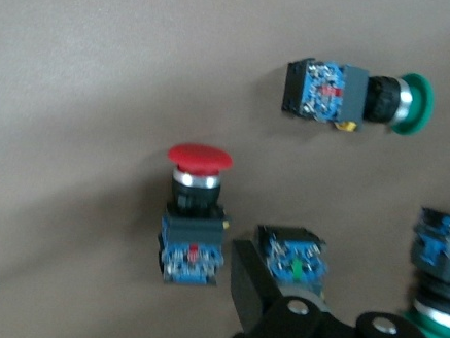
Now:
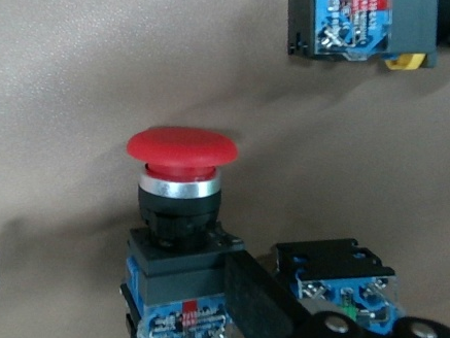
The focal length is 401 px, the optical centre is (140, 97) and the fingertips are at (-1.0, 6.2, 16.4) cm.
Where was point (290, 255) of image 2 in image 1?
[266, 230]
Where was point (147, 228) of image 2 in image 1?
[174, 201]
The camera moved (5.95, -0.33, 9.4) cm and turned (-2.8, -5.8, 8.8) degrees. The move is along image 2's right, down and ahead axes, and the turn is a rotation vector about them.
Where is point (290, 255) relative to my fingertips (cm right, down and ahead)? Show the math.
In image 1: (266, 230)
Lens distortion: small
Without the rotation = (266, 230) rotated by (2.8, 5.8, -8.8) degrees = (328, 189)
Parallax in y = 189 − 255 = -66 px
Pixels from centre = 189 − 97 = 92 px
Depth = (focal length × move down − pixels from centre × move ahead) / parallax = (401 × (-0.33) − 92 × 9.4) / (-66) = (-132.33 − 864.8) / (-66) = -997.13 / (-66) = 15.1 cm
Right of the camera = (x − centre x) × depth / focal length = (290 − 140) × 15.1 / 401 = 5.6 cm
Down from the camera = (y − centre y) × depth / focal length = (255 − 97) × 15.1 / 401 = 5.9 cm
Offset = (right, down, depth) − fingertips = (5.6, 5.9, 15.1) − (-1.0, 6.2, 16.4) = (6.6, -0.3, -1.3) cm
Would the fingertips close on that exact spot? no
